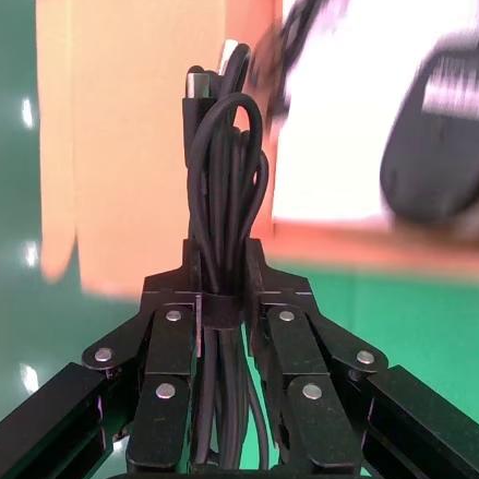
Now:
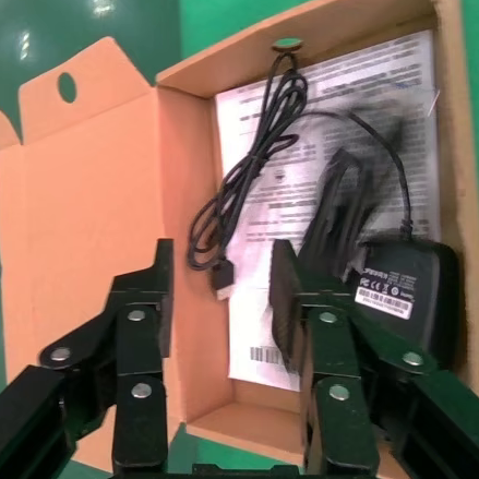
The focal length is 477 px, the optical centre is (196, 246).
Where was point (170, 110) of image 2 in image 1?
out of view
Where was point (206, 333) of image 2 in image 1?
hidden
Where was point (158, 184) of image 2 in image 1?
[222, 13]
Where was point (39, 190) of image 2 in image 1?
[85, 39]
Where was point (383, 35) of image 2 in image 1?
out of view
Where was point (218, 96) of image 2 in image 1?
out of view
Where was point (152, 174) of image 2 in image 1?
[216, 3]
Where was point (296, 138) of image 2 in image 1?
out of view
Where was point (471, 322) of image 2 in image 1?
out of view
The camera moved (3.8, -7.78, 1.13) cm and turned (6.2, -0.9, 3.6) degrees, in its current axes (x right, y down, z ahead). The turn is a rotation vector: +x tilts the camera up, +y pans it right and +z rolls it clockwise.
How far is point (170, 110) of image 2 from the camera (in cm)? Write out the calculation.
In image 1: out of view, so can't triangulate
Estimated depth ~ 31.0 cm
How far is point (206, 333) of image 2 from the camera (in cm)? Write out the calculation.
In image 1: hidden, so can't triangulate
Estimated depth ~ 31.8 cm
